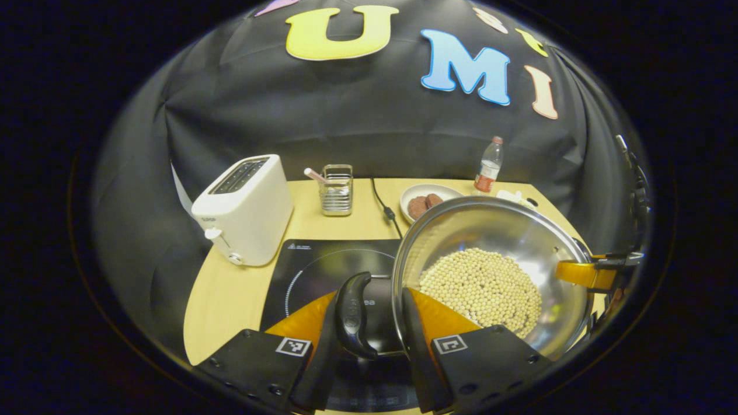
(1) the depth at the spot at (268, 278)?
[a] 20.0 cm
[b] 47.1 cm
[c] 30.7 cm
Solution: c
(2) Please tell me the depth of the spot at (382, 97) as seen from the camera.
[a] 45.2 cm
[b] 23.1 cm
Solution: a
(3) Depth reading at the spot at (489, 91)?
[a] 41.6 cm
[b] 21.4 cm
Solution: a
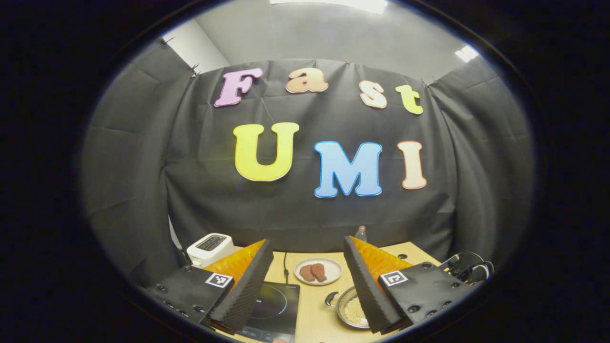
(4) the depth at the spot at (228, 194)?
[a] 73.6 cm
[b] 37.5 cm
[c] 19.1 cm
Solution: a
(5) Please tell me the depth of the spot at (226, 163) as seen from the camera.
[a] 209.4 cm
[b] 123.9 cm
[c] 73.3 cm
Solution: c
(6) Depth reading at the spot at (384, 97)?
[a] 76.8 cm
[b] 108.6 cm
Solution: a
